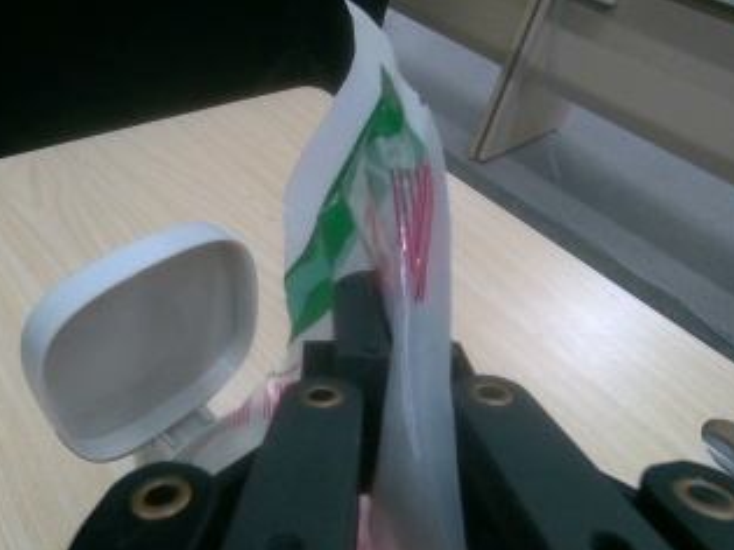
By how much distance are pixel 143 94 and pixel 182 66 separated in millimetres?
96

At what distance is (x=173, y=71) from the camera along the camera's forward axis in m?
0.936

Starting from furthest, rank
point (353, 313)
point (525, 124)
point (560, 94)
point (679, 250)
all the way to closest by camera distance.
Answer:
point (525, 124)
point (679, 250)
point (560, 94)
point (353, 313)

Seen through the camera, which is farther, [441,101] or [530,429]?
[441,101]

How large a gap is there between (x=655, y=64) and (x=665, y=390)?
1.392 metres

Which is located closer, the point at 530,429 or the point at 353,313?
the point at 530,429

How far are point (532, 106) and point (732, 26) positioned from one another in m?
0.666

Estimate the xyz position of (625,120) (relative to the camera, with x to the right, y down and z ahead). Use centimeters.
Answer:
(77.5, -46.7, 158.4)

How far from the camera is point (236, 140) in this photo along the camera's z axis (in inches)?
19.83

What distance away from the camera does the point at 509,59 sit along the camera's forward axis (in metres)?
1.661

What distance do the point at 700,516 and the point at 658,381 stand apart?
1.275ft

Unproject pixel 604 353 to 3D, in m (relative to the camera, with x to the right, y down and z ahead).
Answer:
(0.182, 0.060, 0.403)

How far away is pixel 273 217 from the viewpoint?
0.434 meters

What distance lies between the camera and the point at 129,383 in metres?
0.157

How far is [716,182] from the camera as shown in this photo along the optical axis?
2.232 metres

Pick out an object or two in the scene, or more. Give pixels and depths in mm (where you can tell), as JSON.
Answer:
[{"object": "lid", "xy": [145, 336], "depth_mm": 151}, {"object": "bag", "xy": [383, 220]}]

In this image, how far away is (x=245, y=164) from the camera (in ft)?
1.573

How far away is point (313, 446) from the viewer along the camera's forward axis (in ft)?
0.198
